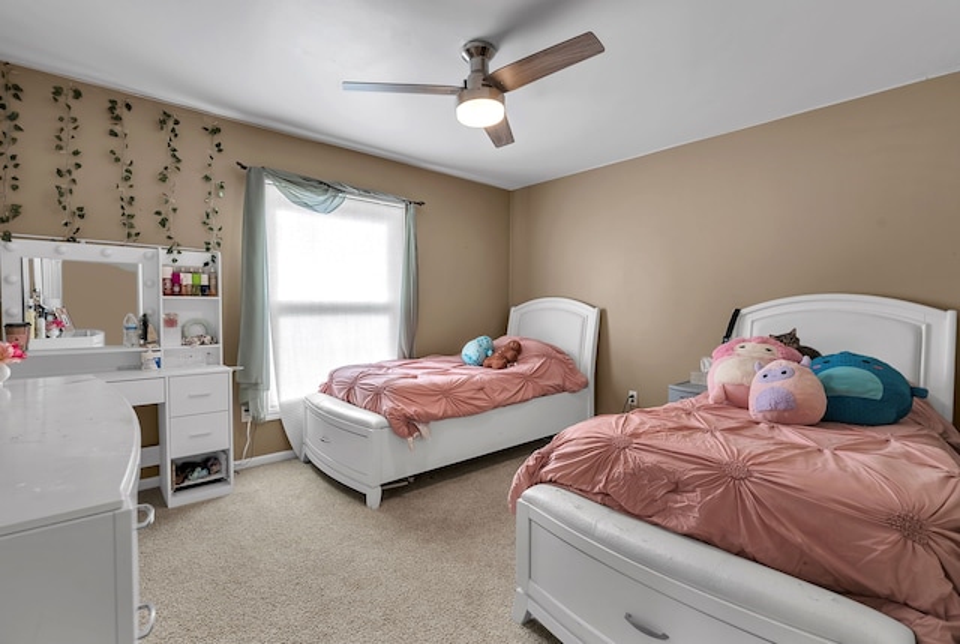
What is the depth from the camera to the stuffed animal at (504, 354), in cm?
362.5
